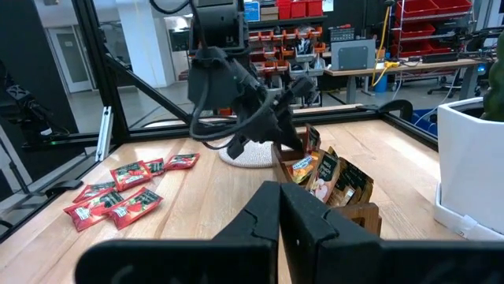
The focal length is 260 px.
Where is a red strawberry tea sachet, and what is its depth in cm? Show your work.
Pixel: (181, 162)
Edge pixels: (167, 163), (197, 160)
Size in the image = √((197 − 167)² + (163 − 160)²) = 30 px
Actual size ≈ 6.4 cm
Depth = focal length × actual size ÷ size in the image = 260 × 6.4 ÷ 30 = 55.5 cm
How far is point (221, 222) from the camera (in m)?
0.360
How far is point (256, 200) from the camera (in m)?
0.082
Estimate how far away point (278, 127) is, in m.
0.406
